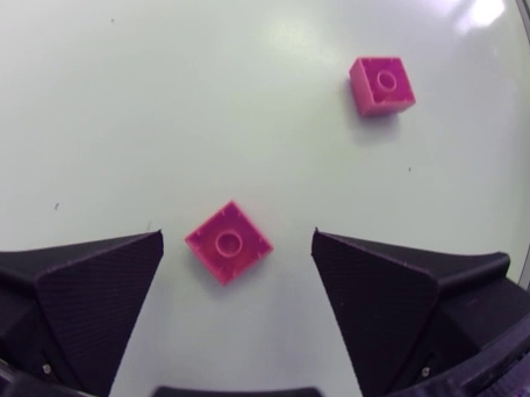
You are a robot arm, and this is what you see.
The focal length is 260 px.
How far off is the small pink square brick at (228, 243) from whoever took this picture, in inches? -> 4.9 in
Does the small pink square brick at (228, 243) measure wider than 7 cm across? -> no
